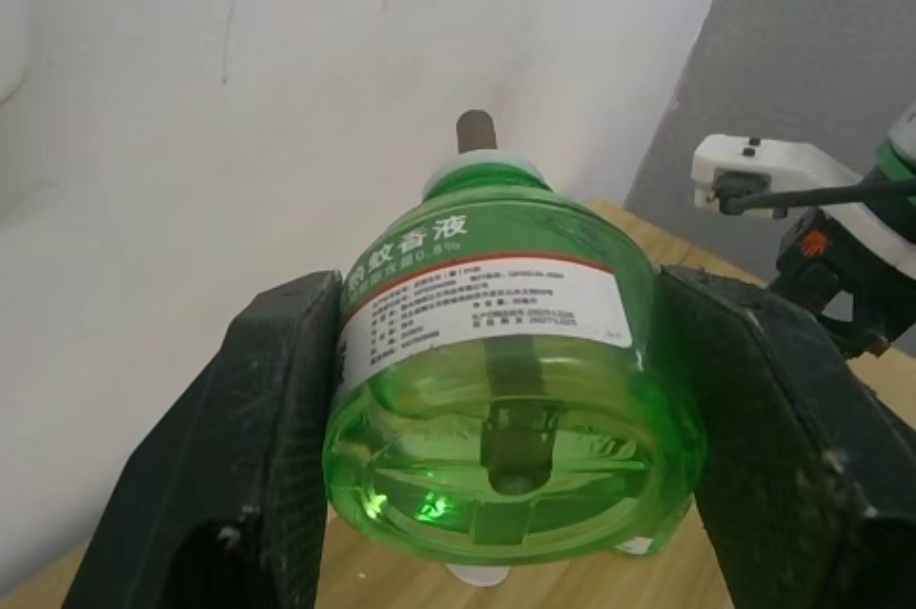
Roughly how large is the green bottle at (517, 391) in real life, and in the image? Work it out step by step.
Physical span ~ 4.7 cm
Edge pixels: (352, 270), (683, 514)
Span in pixels = sqrt((683 - 352)**2 + (514 - 270)**2) = 411 px
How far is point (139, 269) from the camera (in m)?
0.222
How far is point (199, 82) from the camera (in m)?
0.210
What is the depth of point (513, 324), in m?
0.075
